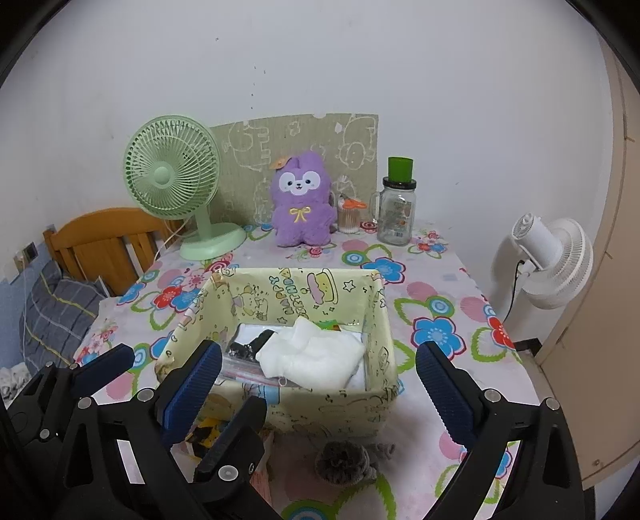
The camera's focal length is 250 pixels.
[request] Please tell me the depth of the spot at (279, 75) as seen from the camera.
[reply] 436 millimeters
[request] Give a pixel on the folded white soft cloth, and its distance along the optical axis in mm.
[reply] (316, 356), 221 millimeters
[request] Report the depth value at the spot at (272, 377).
[reply] 210 millimeters
[request] Locate a pale yellow cartoon-print fabric box and estimate the distance from the camera (mm).
[reply] (332, 404), 151 millimeters
[request] what is distance of the purple plush toy to the camera
[reply] 497 millimeters
